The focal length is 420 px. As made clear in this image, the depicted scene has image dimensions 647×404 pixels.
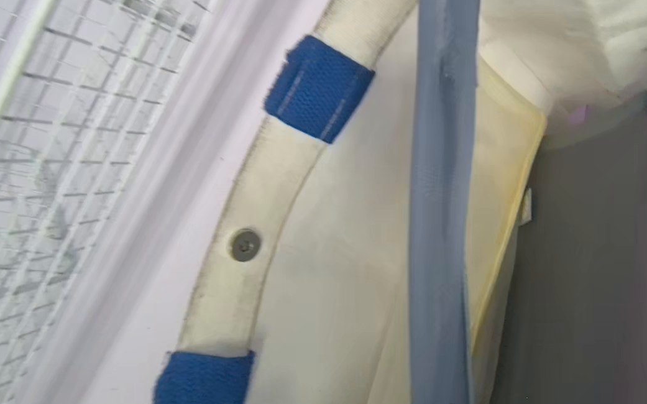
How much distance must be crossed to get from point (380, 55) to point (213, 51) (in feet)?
0.563

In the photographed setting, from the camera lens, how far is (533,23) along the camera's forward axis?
0.535 feet

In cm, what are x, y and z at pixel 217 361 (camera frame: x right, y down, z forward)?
(-4.3, 6.5, 19.8)

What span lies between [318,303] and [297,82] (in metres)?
0.108

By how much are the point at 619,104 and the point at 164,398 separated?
0.787 ft

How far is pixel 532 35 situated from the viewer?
0.574ft

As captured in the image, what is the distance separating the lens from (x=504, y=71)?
21.0cm

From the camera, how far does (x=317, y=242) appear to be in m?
0.224

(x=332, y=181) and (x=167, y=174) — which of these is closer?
(x=332, y=181)

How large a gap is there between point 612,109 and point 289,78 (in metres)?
0.158

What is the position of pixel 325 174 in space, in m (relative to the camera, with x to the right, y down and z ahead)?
(0.003, -0.013, 0.209)

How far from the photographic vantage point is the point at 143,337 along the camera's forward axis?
0.409m

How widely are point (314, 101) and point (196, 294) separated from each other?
0.095 metres

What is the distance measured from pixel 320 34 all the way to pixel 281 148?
0.050m

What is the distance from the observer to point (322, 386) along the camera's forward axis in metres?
0.225

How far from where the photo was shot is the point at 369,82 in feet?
0.612

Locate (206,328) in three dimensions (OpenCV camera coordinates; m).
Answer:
(-0.048, 0.052, 0.201)

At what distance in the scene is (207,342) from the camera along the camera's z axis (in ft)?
0.658

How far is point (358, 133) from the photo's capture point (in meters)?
0.200
